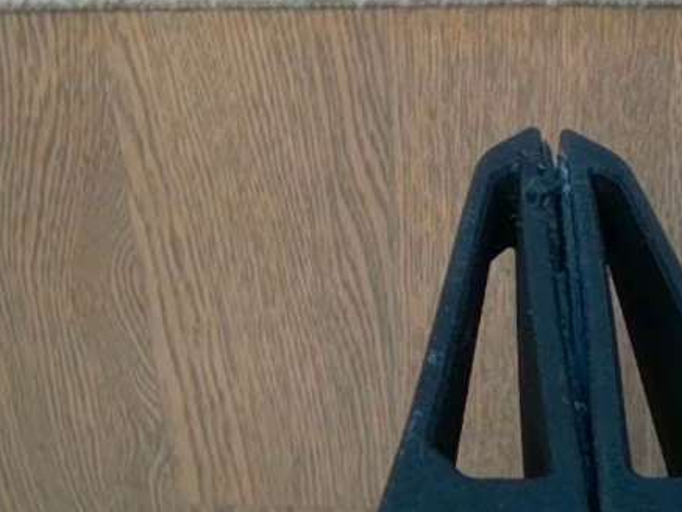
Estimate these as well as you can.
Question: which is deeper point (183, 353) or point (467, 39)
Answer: Of point (183, 353) and point (467, 39), the camera is farther from point (183, 353).

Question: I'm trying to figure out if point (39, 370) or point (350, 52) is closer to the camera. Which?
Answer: Looking at point (39, 370) and point (350, 52), what sits nearer the lens is point (350, 52).

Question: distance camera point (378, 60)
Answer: As far as I can tell, point (378, 60) is 463 mm from the camera.

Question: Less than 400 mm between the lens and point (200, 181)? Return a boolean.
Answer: false

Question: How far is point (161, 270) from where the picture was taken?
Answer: The camera depth at point (161, 270) is 531 mm.

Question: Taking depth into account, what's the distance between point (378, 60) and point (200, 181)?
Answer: From point (378, 60) to point (200, 181) it is 109 mm.

